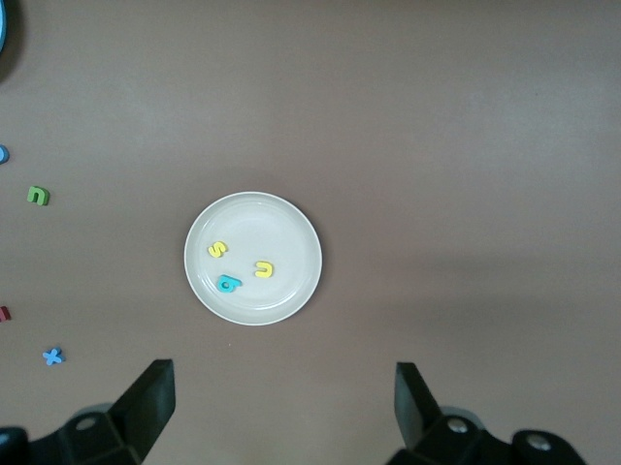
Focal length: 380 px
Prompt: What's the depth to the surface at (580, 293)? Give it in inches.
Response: 22.7in

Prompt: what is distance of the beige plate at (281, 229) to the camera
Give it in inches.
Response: 21.7in

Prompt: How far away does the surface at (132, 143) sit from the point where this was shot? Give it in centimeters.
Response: 53.7cm

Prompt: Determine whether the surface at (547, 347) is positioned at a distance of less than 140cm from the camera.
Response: yep

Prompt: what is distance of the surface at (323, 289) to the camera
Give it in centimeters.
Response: 57.4cm

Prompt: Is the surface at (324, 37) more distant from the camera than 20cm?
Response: yep

